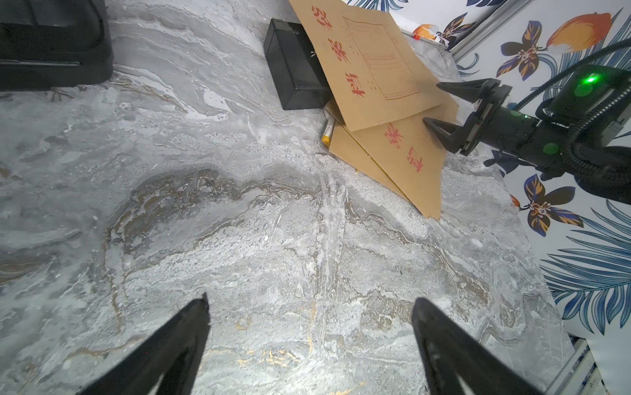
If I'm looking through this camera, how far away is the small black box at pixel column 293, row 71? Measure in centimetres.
It's about 28.2 cm away.
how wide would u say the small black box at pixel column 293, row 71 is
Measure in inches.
It measures about 2.7 in.
